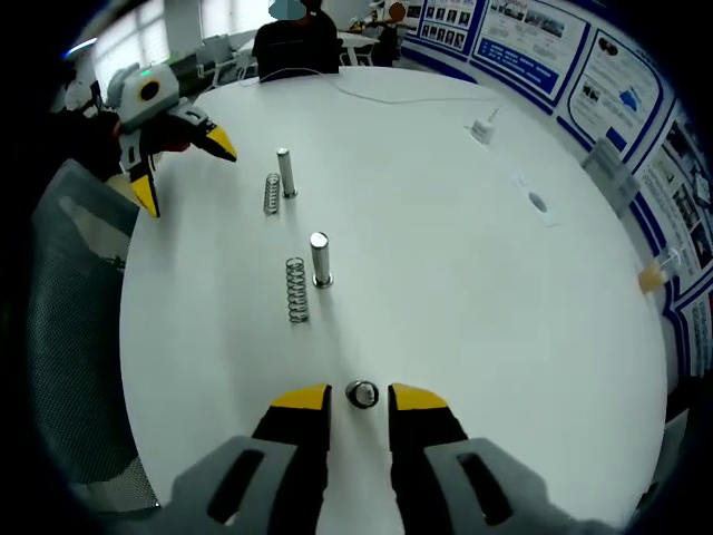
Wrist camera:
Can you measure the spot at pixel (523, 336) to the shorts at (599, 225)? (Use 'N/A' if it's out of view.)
N/A

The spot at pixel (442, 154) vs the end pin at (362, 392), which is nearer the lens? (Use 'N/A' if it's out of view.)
the end pin at (362, 392)

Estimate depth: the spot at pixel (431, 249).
about 8.7 in

